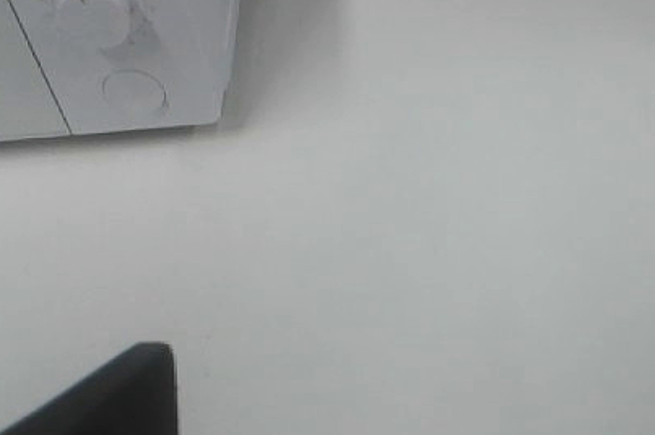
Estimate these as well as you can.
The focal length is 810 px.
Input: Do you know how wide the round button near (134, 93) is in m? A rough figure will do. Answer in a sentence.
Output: I'd put it at 0.03 metres.
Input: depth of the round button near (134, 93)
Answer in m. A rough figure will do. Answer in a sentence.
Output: The depth is 0.49 metres.
